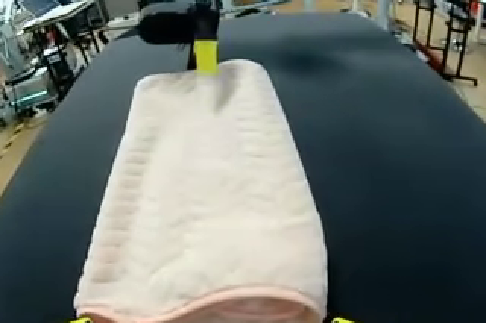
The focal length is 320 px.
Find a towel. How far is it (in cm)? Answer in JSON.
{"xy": [172, 288], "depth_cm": 21.0}
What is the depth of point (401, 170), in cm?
28.9
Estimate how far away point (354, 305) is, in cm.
21.1
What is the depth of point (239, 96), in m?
0.351
